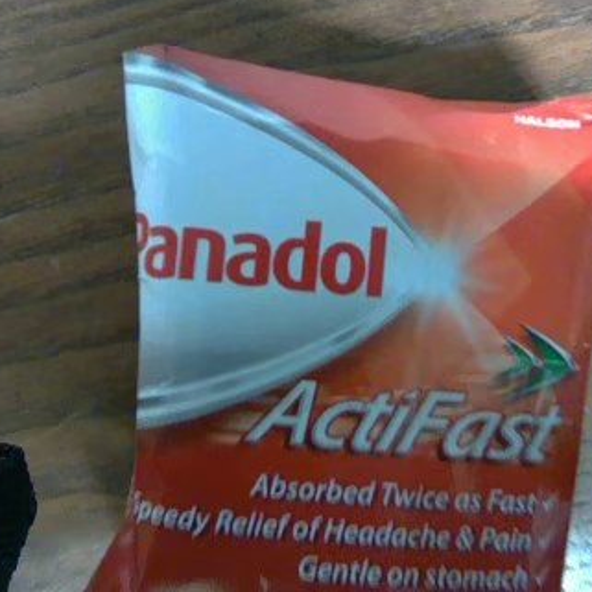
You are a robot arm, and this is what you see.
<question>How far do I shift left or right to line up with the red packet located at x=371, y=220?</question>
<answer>0.010 m right</answer>
